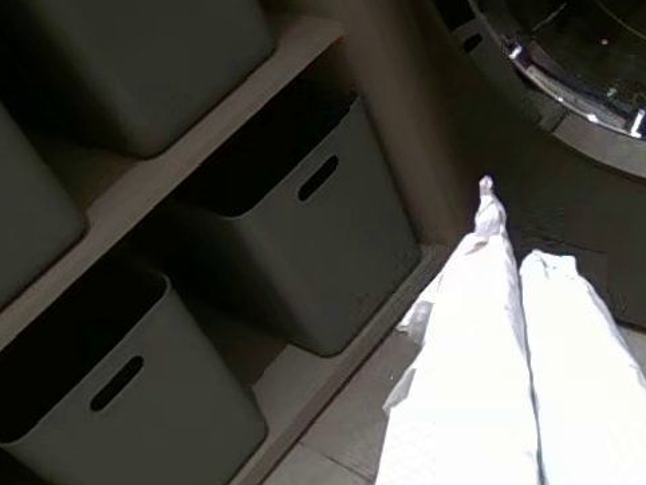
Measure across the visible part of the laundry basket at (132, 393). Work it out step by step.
Real size ≈ 25.0 cm
Edges: (55, 484), (193, 321)
Size in pixels = √((193 - 55)² + (484 - 321)²) = 214 px
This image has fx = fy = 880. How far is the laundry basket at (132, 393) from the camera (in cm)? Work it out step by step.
Distance from the camera = focal length × real size / size in pixels = 880 × 25.0 / 214 = 102.8 cm
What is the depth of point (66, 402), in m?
0.98
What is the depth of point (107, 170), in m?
1.05
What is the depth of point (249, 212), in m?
1.15
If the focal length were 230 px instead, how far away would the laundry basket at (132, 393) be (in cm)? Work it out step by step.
Distance from the camera = focal length × real size / size in pixels = 230 × 25.0 / 214 = 26.9 cm
